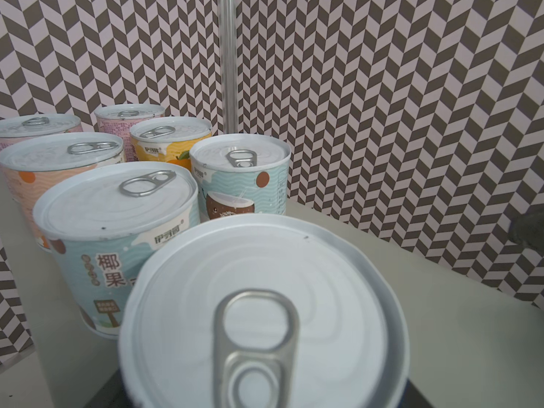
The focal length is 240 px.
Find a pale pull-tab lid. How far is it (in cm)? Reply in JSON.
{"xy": [244, 367], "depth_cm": 5.6}
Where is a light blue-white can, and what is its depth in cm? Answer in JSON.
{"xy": [111, 215], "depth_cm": 11.4}
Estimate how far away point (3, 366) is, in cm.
46.5
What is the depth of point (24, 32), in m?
0.366
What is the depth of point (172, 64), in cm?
56.4
